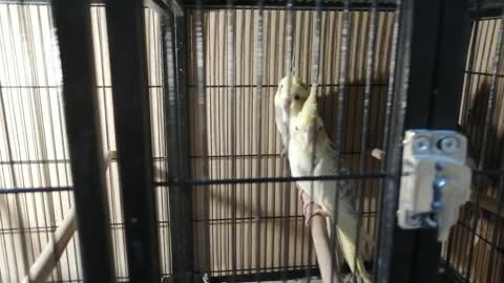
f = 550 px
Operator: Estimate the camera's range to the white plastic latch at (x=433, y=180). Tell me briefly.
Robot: Looks like 32 centimeters.
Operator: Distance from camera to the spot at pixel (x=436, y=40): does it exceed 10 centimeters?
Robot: yes
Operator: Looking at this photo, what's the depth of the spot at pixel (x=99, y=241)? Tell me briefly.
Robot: About 31 centimeters.
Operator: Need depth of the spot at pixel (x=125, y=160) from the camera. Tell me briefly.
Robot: 31 centimeters.
